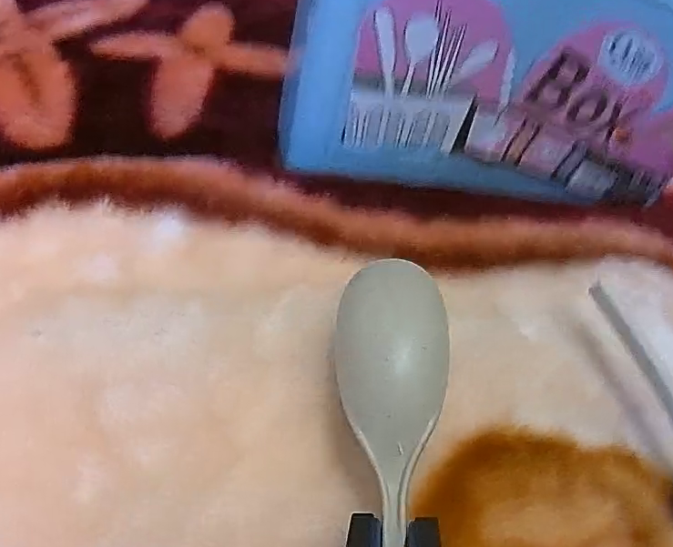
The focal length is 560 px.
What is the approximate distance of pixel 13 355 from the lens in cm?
13.8

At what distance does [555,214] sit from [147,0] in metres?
0.25

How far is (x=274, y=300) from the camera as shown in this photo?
0.540ft

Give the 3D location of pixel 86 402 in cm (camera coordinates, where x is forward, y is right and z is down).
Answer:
(13.4, -6.6, 3.1)

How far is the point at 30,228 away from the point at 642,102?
22.6 cm

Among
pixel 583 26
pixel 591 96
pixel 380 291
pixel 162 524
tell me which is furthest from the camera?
pixel 591 96

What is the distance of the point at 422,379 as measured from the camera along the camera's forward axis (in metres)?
0.13

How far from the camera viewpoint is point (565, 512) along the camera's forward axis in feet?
0.45

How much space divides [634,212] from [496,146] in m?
0.09

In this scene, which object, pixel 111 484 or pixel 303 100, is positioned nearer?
pixel 111 484

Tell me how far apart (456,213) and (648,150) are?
9.8 cm

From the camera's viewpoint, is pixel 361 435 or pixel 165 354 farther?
pixel 165 354

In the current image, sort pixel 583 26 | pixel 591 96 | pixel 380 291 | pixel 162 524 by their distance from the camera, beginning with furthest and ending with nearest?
pixel 591 96
pixel 583 26
pixel 380 291
pixel 162 524

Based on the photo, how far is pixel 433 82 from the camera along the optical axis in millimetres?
183

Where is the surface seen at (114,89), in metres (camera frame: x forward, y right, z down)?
(0.226, -0.097, -0.084)

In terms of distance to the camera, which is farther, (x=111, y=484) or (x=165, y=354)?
(x=165, y=354)

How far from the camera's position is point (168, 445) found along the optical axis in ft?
0.43

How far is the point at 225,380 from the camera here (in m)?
0.15

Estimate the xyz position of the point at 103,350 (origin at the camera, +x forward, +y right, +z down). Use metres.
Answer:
(0.144, -0.064, 0.019)

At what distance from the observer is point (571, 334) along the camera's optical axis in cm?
18.0

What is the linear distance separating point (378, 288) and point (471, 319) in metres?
0.04

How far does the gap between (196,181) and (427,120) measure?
8.3 centimetres

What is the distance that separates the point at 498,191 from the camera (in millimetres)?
223
